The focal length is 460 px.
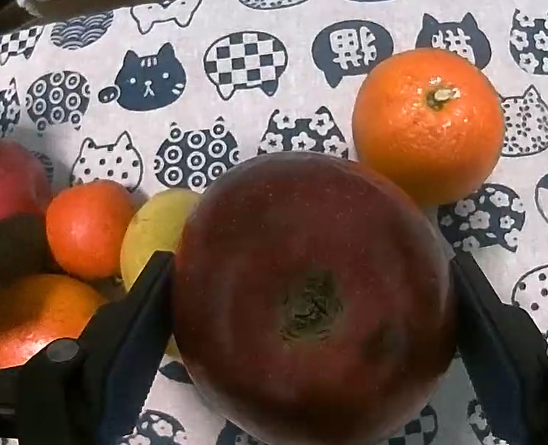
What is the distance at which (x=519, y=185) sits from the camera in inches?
7.51

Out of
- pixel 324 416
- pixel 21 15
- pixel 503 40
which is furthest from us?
pixel 21 15

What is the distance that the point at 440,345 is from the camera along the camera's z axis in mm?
86

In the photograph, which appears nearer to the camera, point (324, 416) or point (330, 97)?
point (324, 416)

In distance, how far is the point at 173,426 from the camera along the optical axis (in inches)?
7.30

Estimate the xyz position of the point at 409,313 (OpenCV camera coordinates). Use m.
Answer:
(0.025, 0.017, 0.081)

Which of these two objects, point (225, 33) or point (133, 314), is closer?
point (133, 314)

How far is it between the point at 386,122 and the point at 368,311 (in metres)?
0.10

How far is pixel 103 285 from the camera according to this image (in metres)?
0.20

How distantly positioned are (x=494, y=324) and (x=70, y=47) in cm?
24.3

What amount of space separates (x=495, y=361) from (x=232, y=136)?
6.54 inches

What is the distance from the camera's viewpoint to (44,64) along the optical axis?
0.740ft

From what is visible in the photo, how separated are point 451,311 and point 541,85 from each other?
6.50 inches

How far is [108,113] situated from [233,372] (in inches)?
7.15

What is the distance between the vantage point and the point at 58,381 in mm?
70

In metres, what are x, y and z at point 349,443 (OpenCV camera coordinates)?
(0.014, 0.044, 0.083)

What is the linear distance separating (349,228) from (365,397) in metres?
0.03

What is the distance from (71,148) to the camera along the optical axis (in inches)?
8.84

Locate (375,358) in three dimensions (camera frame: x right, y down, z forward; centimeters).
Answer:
(1.8, 2.5, 7.8)

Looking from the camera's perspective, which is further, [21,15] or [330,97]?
[21,15]

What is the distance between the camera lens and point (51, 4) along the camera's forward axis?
354mm

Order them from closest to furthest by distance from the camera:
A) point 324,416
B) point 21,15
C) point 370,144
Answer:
1. point 324,416
2. point 370,144
3. point 21,15

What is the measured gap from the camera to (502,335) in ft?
0.26
